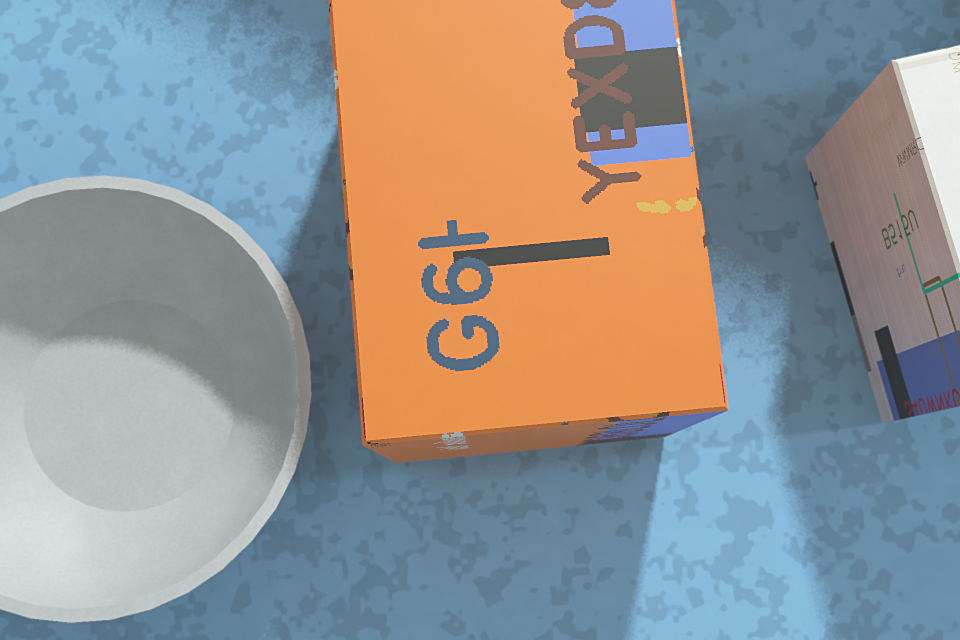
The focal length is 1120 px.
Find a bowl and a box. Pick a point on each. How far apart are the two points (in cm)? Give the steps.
Bowl: at (137, 396), depth ≈ 29.2 cm
Box: at (522, 225), depth ≈ 22.1 cm
Difference in the image plane ≈ 10.5 cm
Depth difference = 29.2 - 22.1 = 7.1 cm
Straight-line distance = √(difference in the image plane² + depth difference²) = √(10.5² + 7.1²) = 12.7 cm
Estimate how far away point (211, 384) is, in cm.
29.2
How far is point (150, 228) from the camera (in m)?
0.283
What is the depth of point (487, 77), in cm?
22.6
